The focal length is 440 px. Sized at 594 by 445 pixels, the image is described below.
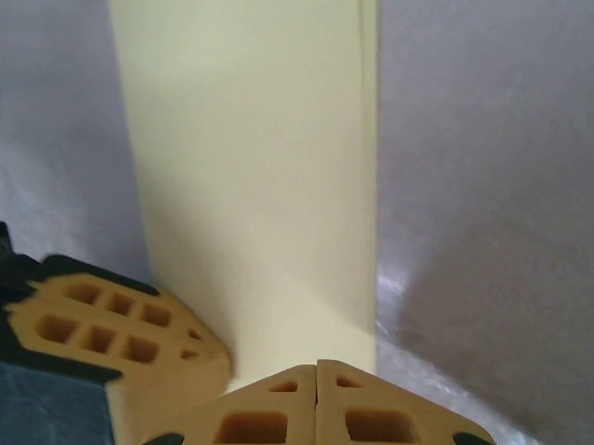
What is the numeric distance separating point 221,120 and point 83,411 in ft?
0.282

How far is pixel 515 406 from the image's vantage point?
0.086 m

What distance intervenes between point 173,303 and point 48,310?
0.041 metres

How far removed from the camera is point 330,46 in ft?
0.306

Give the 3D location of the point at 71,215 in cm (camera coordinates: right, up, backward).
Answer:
(-10.9, 0.3, -21.5)

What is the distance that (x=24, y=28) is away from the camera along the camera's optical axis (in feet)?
0.636

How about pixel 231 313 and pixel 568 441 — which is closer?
pixel 568 441

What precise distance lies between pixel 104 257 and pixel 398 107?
0.163m

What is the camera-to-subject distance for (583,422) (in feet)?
0.253

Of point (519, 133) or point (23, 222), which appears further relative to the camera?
point (23, 222)

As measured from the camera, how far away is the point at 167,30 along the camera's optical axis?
129 mm

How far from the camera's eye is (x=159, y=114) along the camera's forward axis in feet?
0.467

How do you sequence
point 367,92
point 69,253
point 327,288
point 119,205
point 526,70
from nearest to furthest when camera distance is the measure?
point 526,70
point 367,92
point 327,288
point 119,205
point 69,253

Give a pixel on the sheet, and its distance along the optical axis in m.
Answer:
(248, 162), 0.120 m

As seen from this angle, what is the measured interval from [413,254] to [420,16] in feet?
0.154

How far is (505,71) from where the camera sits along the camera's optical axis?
0.235ft

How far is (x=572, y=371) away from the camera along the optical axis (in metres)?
0.076

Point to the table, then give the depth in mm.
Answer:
(518, 240), 77 mm

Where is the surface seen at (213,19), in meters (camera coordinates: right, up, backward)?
(-0.022, 0.053, -0.115)
